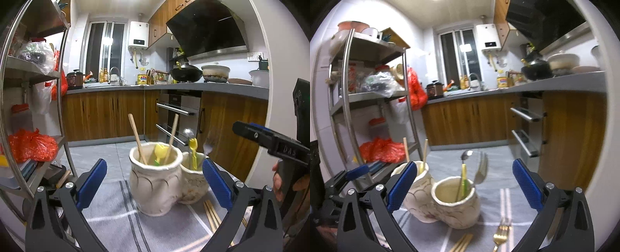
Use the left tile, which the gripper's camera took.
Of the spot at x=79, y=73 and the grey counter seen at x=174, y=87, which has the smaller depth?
That's the grey counter seen at x=174, y=87.
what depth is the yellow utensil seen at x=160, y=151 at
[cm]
Around 21.0 cm.
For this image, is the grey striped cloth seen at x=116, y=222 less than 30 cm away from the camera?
yes
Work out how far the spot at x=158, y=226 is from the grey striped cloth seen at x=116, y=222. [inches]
About 3.2 in.
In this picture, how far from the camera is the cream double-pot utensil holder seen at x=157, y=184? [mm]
Roughly 156 mm.
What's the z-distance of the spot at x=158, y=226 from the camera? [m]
About 0.166 m.
